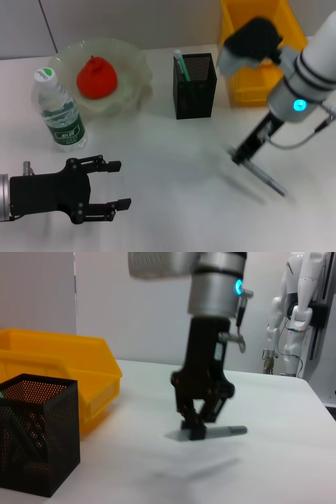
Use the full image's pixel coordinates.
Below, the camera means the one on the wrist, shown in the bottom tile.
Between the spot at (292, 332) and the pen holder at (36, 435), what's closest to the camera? The pen holder at (36, 435)
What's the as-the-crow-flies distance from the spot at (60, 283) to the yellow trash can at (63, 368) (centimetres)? 40.7 cm
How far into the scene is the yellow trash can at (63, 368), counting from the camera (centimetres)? 42.3 cm
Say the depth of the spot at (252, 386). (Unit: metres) 0.713 m
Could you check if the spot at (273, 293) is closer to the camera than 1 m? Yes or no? No
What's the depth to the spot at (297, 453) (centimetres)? 45.7 cm
